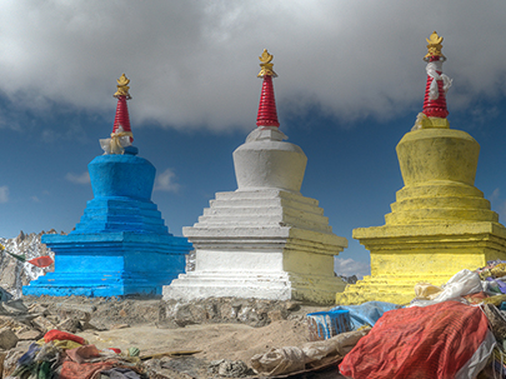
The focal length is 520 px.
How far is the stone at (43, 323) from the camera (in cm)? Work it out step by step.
Opposite edges: (31, 321), (56, 328)
Real span ≈ 37.4 cm
Span in the image = √((56 - 31)² + (328 - 321)²) = 26 px
Depth = focal length · real span / span in the image = 520 · 37.4 / 26 = 748.0 cm
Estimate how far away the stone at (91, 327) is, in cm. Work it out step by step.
Opposite edges: (81, 327), (102, 329)
Real span ≈ 31.0 cm
Span in the image = √((102 - 81)² + (329 - 327)²) = 21 px
Depth = focal length · real span / span in the image = 520 · 31.0 / 21 = 767.6 cm
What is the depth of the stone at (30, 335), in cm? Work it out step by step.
Opposite edges: (15, 335), (42, 334)
Real span ≈ 33.9 cm
Span in the image = √((42 - 15)² + (335 - 334)²) = 27 px
Depth = focal length · real span / span in the image = 520 · 33.9 / 27 = 652.9 cm
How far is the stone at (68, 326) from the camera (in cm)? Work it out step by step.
Opposite edges: (57, 324), (80, 329)
Real span ≈ 34.3 cm
Span in the image = √((80 - 57)² + (329 - 324)²) = 24 px
Depth = focal length · real span / span in the image = 520 · 34.3 / 24 = 743.2 cm
